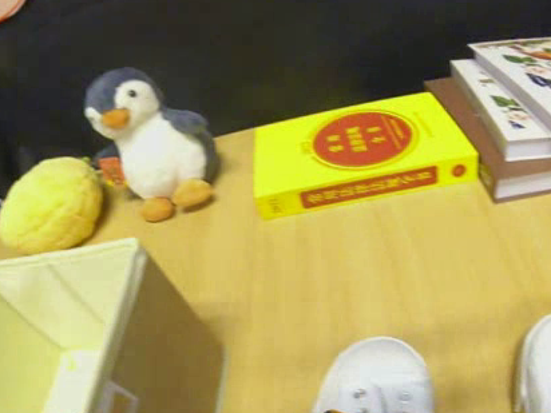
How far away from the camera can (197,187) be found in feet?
1.79

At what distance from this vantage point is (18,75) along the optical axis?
732mm

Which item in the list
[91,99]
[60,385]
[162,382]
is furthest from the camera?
[91,99]

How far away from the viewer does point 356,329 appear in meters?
0.34

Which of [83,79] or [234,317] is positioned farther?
[83,79]

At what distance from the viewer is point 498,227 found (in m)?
0.39

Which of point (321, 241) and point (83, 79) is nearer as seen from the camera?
point (321, 241)

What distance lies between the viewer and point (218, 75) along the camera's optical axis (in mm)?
716

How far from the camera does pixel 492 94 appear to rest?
0.47 metres

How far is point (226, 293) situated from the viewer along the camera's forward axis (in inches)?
16.43

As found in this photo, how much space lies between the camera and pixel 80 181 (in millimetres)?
552

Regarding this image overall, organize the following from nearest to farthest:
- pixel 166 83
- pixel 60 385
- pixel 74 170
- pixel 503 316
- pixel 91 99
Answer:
pixel 503 316
pixel 60 385
pixel 91 99
pixel 74 170
pixel 166 83

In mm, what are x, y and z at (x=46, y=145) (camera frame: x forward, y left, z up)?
(858, 492, 165)

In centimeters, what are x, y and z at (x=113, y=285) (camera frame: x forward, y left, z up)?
(31.7, 12.5, -6.9)

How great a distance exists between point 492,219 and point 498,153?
0.09m

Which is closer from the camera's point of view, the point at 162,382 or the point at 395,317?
the point at 162,382

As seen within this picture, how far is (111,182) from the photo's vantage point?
0.59 meters

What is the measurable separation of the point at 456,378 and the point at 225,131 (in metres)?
0.63

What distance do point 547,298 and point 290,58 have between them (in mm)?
556

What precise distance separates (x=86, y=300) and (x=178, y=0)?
1.822 ft

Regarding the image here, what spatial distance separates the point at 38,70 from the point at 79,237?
43.5 cm

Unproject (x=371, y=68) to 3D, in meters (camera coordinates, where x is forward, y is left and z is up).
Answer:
(0.683, -0.163, 0.260)

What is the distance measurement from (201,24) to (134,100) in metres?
0.25
